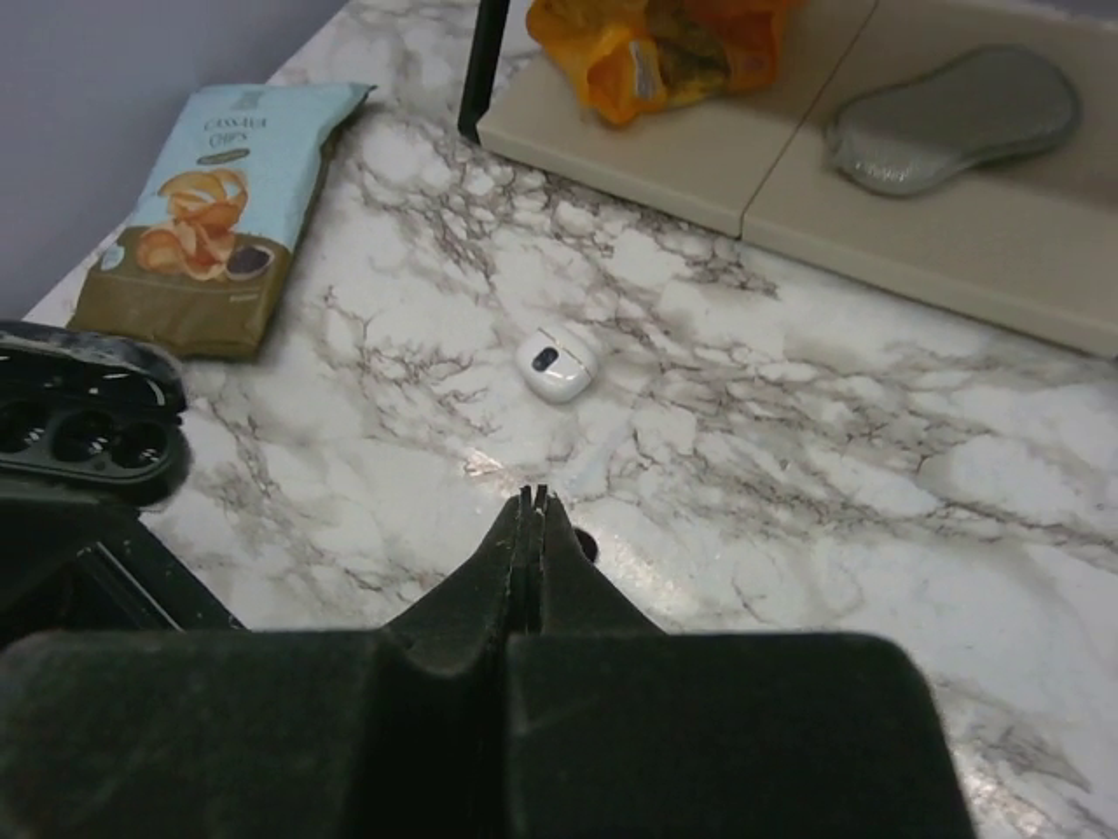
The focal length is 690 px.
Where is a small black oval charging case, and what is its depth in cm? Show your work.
Pixel: (91, 402)
Edges: (79, 486), (104, 336)
Size in pixels = √((104 - 79)² + (486 - 336)²) = 152 px
Real size ≈ 4.1 cm
Depth = focal length · real size / size in pixels = 690 · 4.1 / 152 = 18.6 cm
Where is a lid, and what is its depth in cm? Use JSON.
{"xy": [44, 359], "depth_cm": 17.8}
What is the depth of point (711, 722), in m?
0.031
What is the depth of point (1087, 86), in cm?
44.5
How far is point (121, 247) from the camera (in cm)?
55.6
